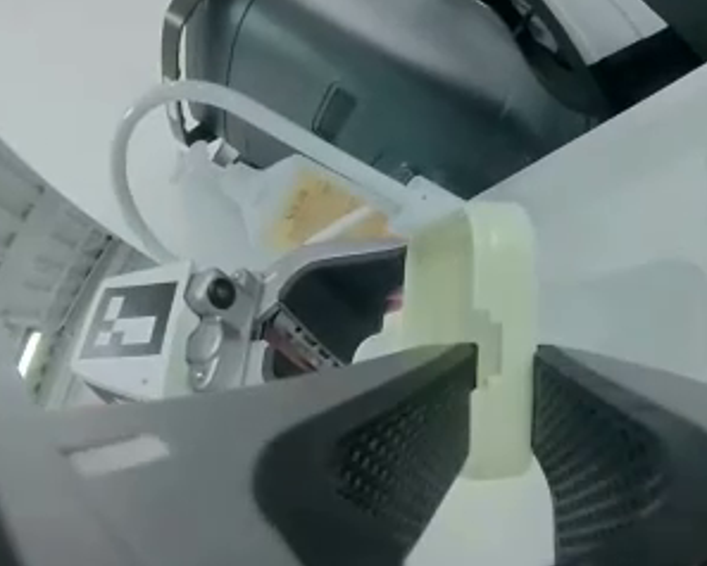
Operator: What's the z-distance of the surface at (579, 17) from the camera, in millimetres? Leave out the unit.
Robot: 204
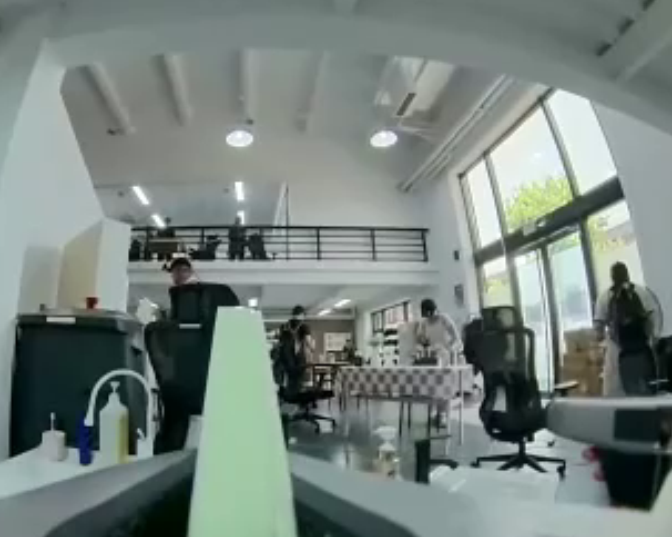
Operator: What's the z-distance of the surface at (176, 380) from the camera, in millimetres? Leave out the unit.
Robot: 1161
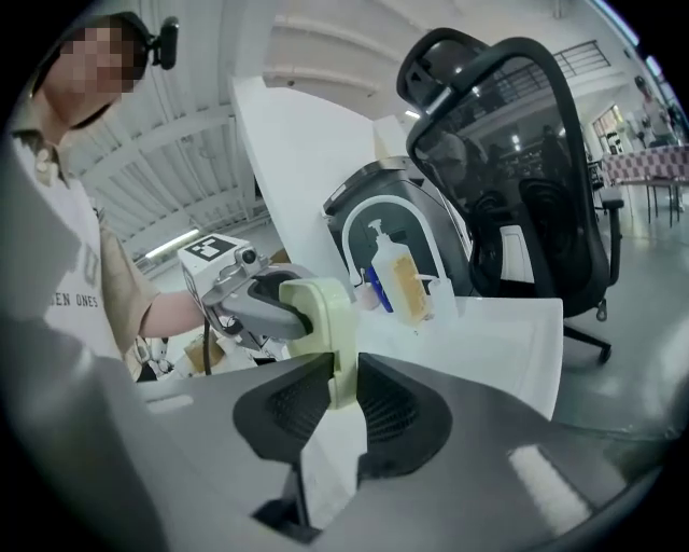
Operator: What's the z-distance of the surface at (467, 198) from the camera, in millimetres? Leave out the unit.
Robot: 419
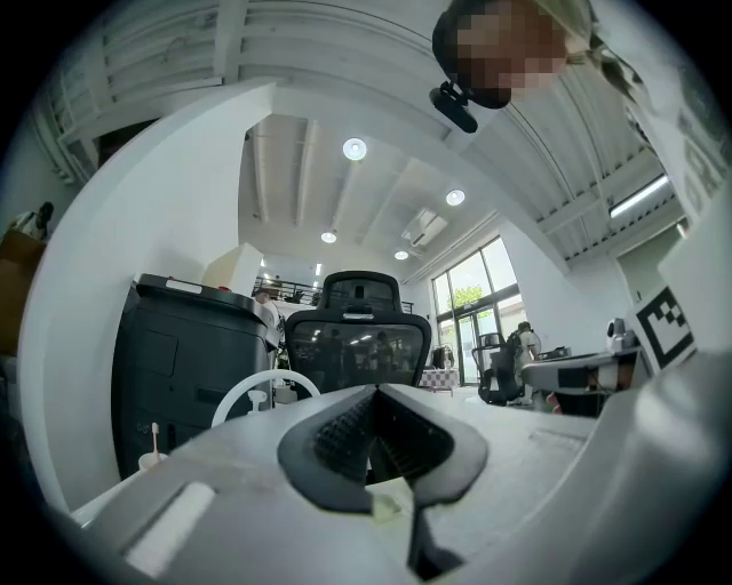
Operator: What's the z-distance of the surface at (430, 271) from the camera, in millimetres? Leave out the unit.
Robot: 6562
